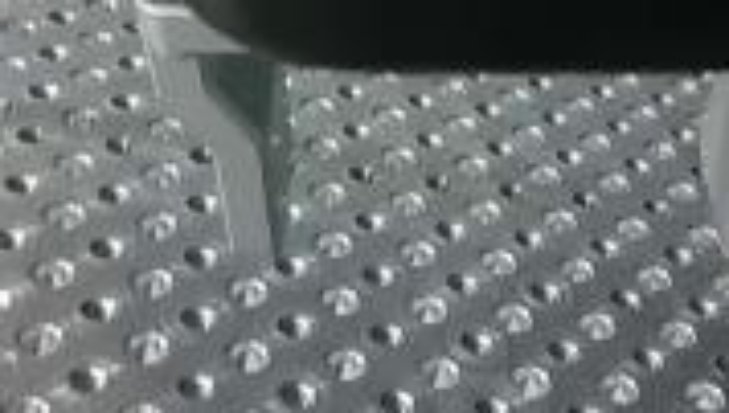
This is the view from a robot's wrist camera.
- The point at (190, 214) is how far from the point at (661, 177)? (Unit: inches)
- Best guess: 5.3 inches.
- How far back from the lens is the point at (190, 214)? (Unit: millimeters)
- About 287 millimeters.
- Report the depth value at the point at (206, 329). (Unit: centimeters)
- About 25.7 centimeters.
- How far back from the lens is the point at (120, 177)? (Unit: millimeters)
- Roughly 293 millimeters.
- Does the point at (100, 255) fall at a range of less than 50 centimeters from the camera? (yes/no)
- yes
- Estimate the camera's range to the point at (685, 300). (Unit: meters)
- Maybe 0.297 meters.
